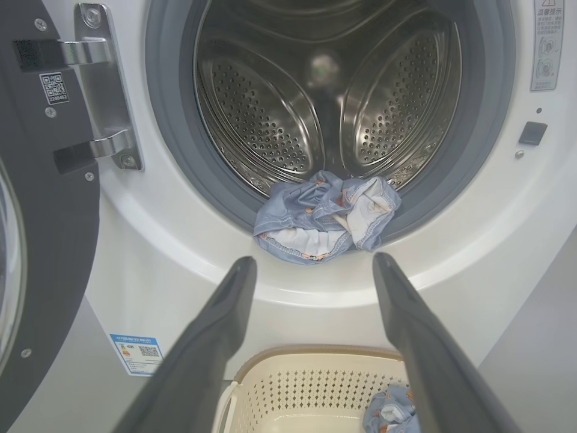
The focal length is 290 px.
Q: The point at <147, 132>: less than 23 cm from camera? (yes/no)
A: no
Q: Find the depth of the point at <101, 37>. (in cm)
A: 25.4 cm
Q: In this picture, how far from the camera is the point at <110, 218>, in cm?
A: 33.2 cm
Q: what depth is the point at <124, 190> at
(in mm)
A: 328 mm
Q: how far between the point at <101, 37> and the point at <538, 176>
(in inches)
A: 16.5 in
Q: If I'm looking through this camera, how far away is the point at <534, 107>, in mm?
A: 249 mm
